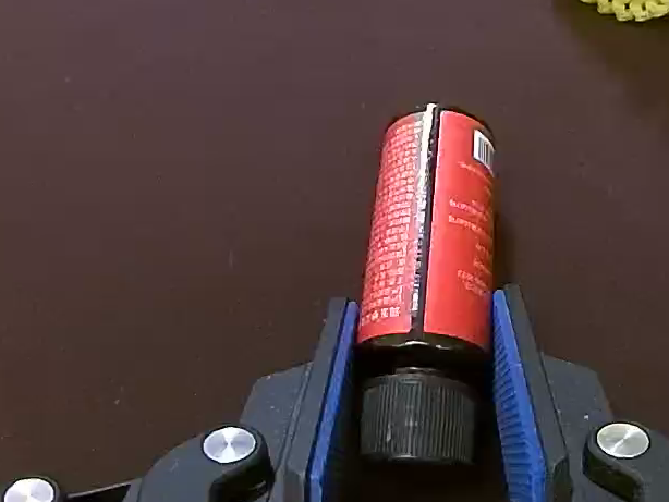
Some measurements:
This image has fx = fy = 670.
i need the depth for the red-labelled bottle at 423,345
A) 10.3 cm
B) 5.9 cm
A) 10.3 cm

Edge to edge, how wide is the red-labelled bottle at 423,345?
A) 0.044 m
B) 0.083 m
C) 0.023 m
C) 0.023 m

